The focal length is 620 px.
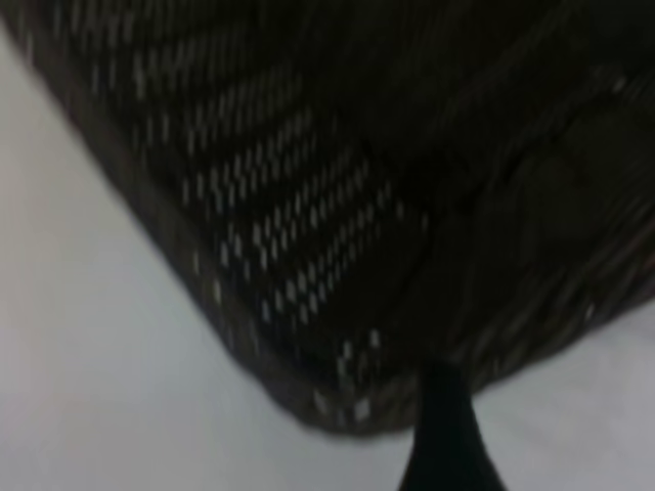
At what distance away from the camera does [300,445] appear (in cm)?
30.2

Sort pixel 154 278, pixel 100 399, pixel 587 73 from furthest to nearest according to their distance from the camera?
pixel 100 399 > pixel 154 278 > pixel 587 73

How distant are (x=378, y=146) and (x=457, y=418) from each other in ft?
0.538

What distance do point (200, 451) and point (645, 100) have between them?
26.2cm

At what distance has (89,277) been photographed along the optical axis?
339 millimetres

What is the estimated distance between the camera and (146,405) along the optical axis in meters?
0.340

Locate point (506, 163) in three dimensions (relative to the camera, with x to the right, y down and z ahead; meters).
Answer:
(0.068, -0.032, 0.231)

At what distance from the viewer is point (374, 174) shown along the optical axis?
252 millimetres

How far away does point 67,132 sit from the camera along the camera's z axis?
12.81 inches

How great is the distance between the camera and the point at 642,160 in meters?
0.212

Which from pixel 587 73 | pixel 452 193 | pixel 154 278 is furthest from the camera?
pixel 154 278

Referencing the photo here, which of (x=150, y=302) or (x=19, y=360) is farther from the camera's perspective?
(x=19, y=360)

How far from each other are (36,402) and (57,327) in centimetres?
5.7

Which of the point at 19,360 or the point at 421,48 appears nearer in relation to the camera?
the point at 421,48

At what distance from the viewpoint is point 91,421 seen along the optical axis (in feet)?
1.188

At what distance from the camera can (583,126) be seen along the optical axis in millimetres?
217

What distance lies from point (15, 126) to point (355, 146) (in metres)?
0.201

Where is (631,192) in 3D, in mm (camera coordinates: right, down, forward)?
(106, -20, 214)

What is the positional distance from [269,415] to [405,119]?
158mm

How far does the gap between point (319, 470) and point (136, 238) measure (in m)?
0.147

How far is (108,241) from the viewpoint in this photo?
328mm

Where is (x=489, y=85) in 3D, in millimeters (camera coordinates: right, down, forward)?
(61, -60, 227)

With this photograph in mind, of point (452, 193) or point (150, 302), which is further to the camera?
point (150, 302)
